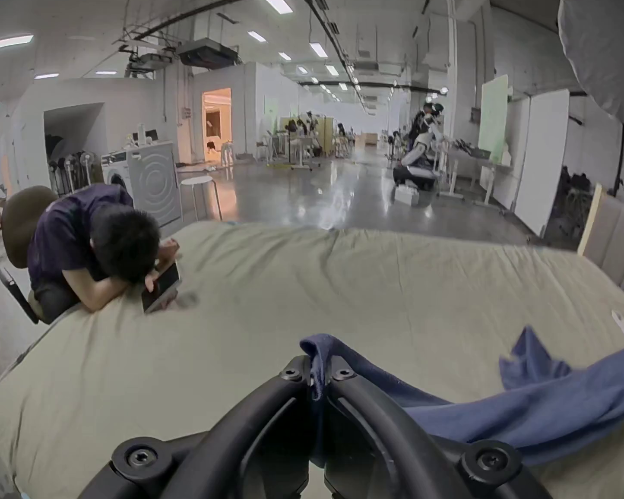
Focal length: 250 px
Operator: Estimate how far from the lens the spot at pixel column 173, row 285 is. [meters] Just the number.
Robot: 0.513
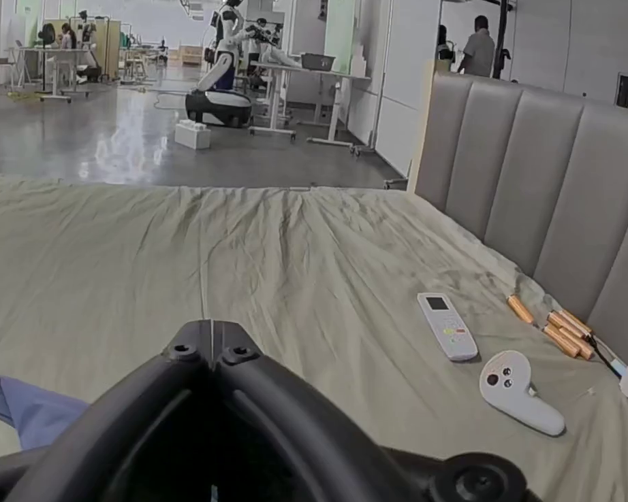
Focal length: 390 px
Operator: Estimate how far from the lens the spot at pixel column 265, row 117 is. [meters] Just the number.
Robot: 4.297
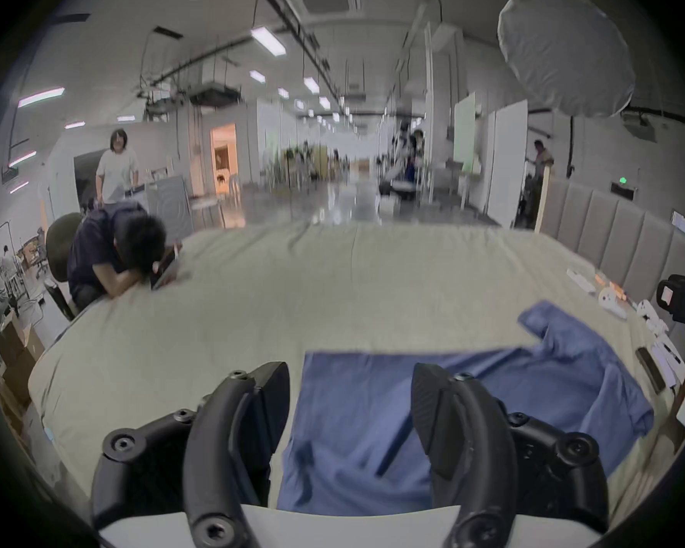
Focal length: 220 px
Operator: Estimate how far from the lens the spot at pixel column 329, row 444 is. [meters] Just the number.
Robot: 0.210
